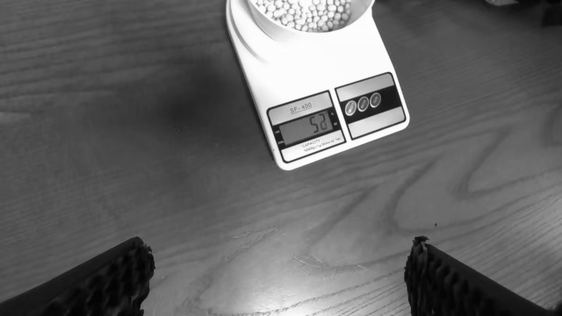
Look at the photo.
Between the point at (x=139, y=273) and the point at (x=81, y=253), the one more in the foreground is the point at (x=139, y=273).
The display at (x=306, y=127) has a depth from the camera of 277 mm.
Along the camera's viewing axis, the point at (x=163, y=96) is 278 mm out.
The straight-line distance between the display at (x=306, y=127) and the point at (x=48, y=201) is 240 mm.
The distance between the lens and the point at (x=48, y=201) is 248 mm.
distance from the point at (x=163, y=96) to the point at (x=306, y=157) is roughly 152 mm
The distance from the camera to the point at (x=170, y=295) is 251 mm.
